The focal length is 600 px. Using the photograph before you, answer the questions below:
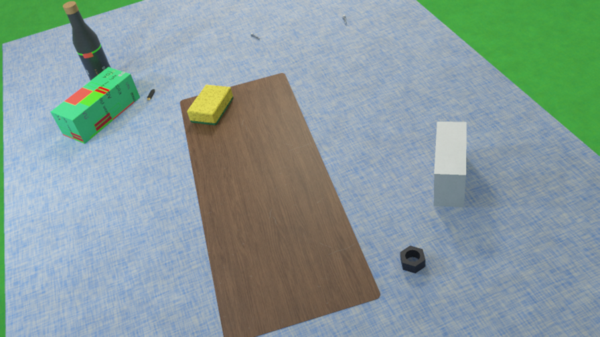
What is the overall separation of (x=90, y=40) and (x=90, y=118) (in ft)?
0.66

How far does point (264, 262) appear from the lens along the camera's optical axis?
1.07m

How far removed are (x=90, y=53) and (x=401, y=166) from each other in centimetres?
80.2

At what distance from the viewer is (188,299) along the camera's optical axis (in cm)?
103.8

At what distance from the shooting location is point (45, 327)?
1.04 metres

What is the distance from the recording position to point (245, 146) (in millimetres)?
1303

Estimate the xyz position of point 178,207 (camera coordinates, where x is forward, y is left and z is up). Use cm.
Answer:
(120.1, 24.2, -7.8)

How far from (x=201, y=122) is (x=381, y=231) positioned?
1.707 ft

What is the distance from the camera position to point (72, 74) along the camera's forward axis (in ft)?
5.31

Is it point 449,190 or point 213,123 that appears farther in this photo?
point 213,123

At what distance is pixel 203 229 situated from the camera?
115.1 cm

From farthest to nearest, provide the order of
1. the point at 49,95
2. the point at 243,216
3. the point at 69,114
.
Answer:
the point at 49,95, the point at 69,114, the point at 243,216

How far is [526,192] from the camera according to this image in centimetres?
110.2

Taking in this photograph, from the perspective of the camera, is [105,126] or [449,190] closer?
[449,190]

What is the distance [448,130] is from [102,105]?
2.585ft

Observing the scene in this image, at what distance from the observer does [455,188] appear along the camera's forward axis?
3.501ft

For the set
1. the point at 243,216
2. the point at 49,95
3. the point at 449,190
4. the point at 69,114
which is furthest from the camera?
the point at 49,95

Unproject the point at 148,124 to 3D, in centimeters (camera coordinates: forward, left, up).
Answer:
(141.1, 35.4, 10.2)

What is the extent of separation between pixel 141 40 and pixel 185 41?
136 millimetres

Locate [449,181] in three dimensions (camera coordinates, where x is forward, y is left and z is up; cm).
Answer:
(105.8, -26.2, -2.3)

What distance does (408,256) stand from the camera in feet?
3.38

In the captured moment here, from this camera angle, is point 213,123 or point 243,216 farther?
point 213,123

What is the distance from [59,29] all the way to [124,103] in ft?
1.75
